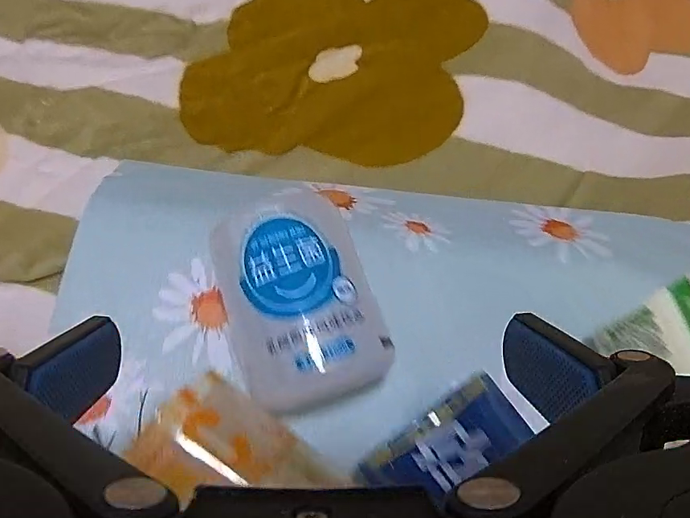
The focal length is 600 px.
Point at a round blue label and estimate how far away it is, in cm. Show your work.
Location: (291, 271)
Endpoints: (291, 216), (291, 315)
Apparent span = 315 - 216 = 99 px
True span ≈ 3.8 cm
Depth = focal length · true span / apparent span = 600 · 3.8 / 99 = 23.0 cm
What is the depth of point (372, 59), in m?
0.57
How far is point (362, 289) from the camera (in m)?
0.23
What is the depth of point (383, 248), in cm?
29.2
